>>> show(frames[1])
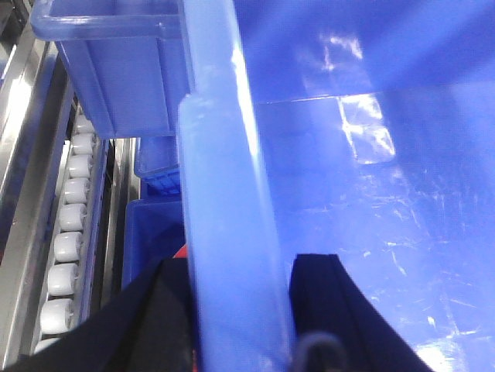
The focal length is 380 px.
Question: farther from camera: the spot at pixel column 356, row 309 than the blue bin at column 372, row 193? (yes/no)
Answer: no

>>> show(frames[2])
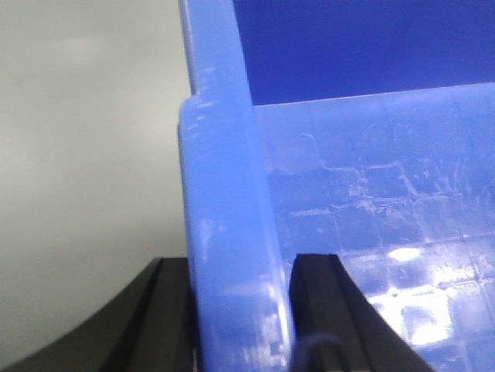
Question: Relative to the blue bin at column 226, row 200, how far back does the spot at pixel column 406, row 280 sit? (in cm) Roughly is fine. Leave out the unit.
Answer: 18

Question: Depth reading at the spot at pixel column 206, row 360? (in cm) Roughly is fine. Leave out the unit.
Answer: 7

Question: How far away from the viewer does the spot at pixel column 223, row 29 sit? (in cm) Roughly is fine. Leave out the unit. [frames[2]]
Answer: 10

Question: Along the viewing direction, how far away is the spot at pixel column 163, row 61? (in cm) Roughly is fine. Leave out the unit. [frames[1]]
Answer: 38

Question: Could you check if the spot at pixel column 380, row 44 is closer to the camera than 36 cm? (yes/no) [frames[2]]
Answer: yes

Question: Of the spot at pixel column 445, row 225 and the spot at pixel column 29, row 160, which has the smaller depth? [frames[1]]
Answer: spot at pixel column 445, row 225

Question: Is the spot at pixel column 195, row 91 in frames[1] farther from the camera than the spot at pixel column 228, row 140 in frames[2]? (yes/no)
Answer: yes

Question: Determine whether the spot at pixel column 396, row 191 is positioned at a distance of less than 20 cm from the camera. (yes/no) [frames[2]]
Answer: no

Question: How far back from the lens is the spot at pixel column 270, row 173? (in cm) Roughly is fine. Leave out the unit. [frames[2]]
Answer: 28

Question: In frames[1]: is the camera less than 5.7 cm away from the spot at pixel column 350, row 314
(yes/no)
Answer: no

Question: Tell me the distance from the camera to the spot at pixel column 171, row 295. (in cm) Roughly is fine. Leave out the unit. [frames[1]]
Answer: 9

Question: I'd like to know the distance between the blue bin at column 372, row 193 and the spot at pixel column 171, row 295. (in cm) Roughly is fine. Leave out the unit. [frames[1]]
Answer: 23

